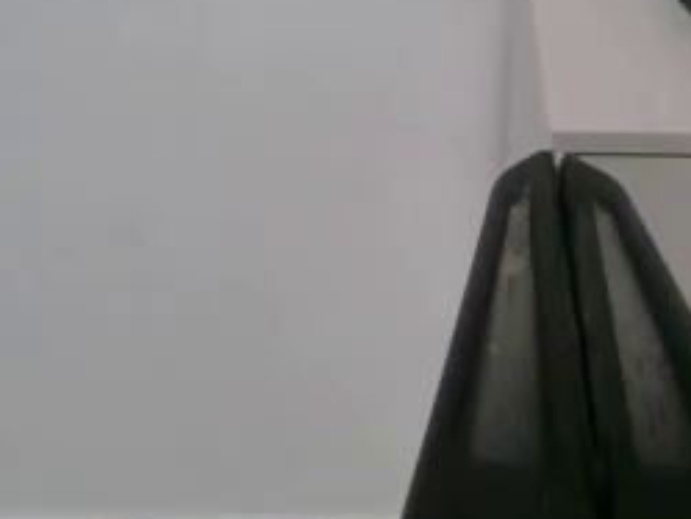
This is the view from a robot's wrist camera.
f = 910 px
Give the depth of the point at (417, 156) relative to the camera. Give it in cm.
64.4 cm
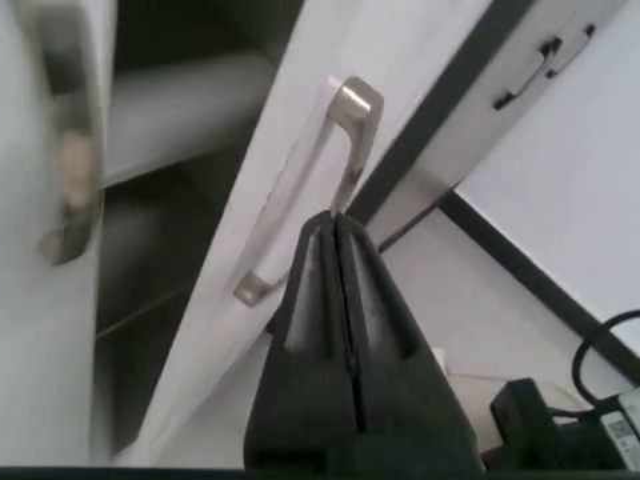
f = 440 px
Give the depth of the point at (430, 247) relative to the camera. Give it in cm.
136.3 cm
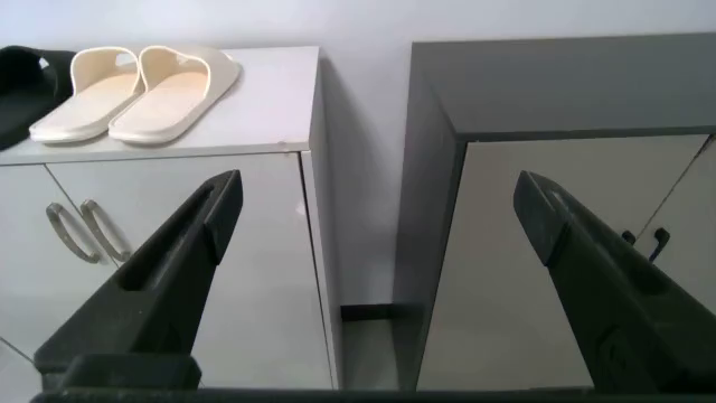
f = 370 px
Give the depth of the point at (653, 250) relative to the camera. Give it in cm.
49.4 cm
